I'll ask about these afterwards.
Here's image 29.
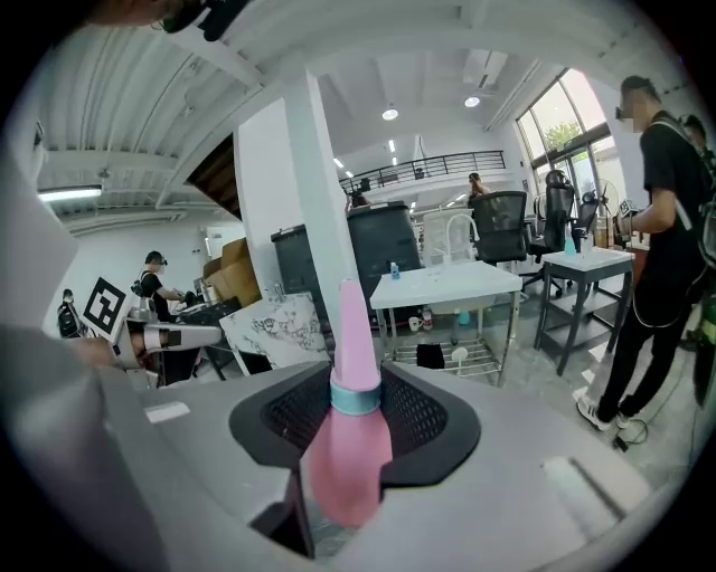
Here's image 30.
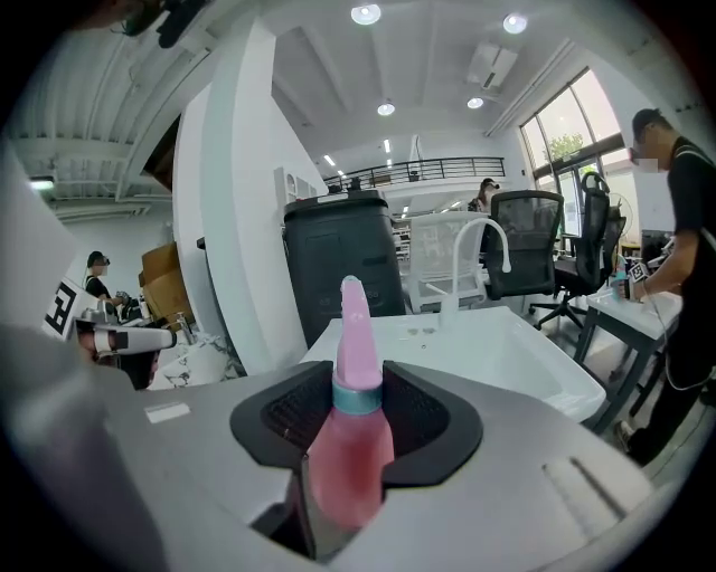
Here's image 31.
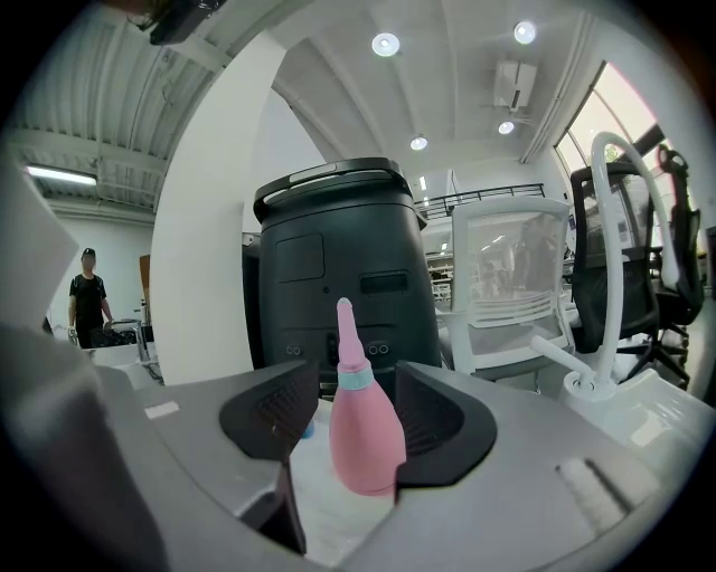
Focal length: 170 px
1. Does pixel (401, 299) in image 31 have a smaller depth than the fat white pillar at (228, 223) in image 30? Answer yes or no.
Yes.
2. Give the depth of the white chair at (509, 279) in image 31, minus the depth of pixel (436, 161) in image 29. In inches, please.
-180.3 in.
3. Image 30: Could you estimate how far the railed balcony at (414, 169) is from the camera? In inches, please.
204.4 in.
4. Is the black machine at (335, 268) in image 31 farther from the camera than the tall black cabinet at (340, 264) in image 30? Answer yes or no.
No.
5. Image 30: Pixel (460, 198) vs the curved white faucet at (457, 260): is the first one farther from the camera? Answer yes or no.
Yes.
